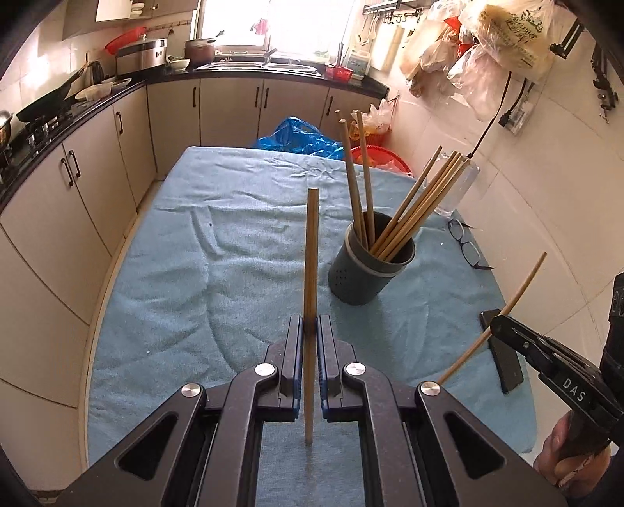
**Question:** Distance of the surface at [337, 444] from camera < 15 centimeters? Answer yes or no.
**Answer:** no

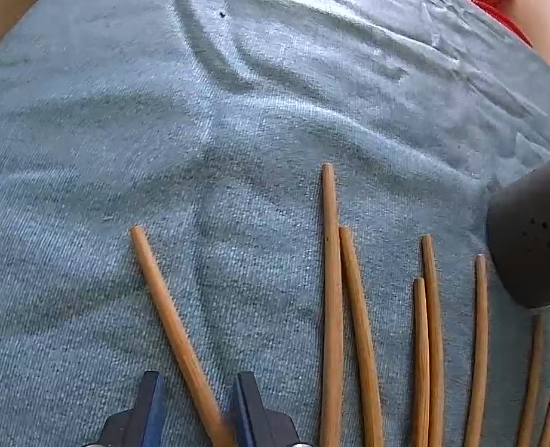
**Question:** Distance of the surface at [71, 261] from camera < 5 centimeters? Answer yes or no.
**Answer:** no

